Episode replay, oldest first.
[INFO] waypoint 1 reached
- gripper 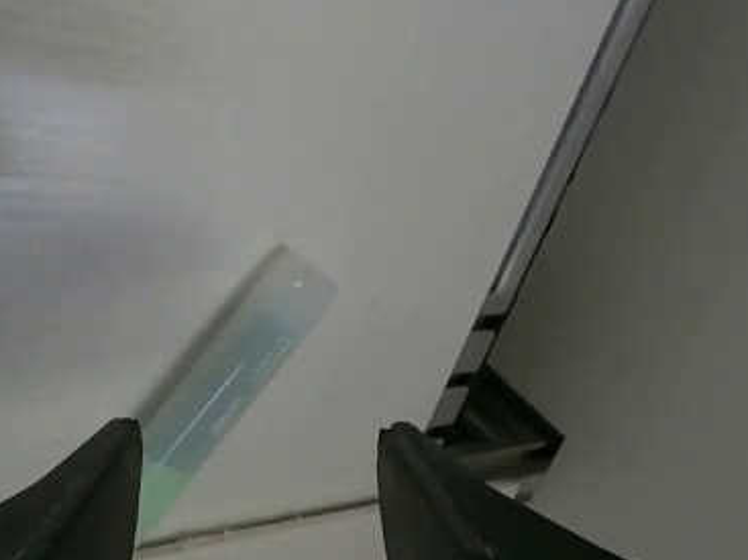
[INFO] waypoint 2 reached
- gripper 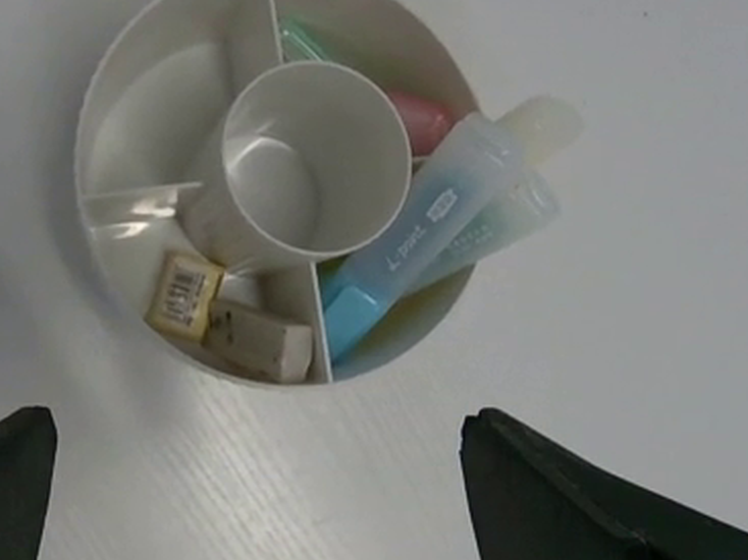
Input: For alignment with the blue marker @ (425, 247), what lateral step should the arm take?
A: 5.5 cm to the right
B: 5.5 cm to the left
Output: A
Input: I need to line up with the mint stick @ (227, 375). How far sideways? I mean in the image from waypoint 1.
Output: 1.0 cm to the left
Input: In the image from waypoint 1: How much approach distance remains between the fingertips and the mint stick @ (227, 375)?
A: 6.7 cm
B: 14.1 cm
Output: A
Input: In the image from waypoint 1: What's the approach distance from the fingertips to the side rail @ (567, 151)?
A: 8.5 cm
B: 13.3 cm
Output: B
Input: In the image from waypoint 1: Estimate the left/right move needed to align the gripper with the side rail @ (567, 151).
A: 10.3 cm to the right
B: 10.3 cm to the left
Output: A
